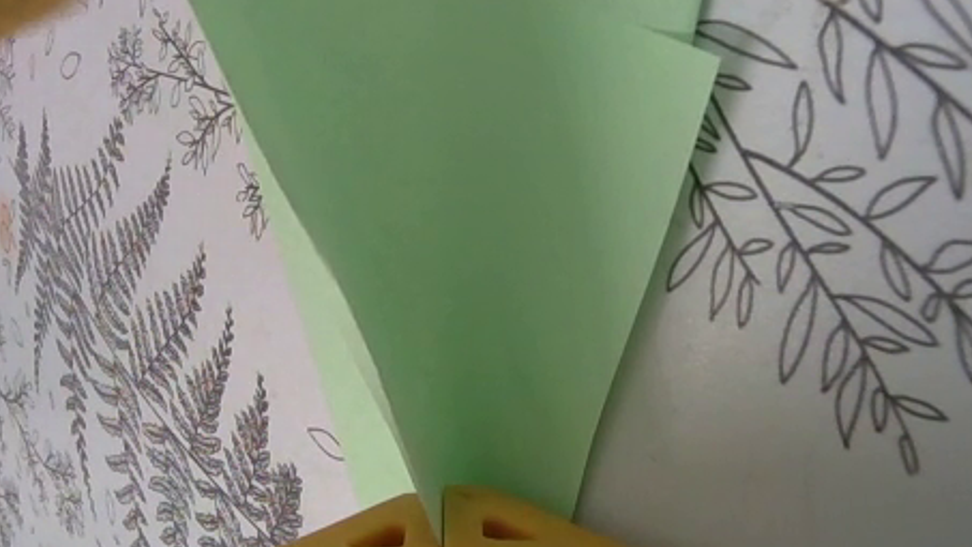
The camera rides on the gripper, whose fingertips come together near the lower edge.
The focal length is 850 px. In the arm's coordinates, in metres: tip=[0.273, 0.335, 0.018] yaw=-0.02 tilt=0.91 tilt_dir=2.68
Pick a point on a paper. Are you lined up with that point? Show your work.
Paper: at (481, 142)
Spot straight below the gripper: (479, 519)
Error right in the picture ~ 0.007 m
Error up in the picture ~ 0.043 m
Picture right, in the arm's axes = (cos(yaw), sin(yaw)) = (cos(-0.02), sin(-0.02)) = (1.000, -0.020)
Picture up, in the arm's axes = (-sin(yaw), cos(yaw)) = (0.020, 1.000)
Move = error right * picture right + error up * picture up = 0.007 * (1.000, -0.020) + 0.043 * (0.020, 1.000) = (0.008, 0.043) m
Goal = tip + move = (0.273, 0.335) + (0.008, 0.043) = (0.281, 0.378) m
Distance to move = sqrt(0.008**2 + 0.043**2) = 0.044 m
Lined up (within 0.02 m)? 0.044 >= 0.02, so no
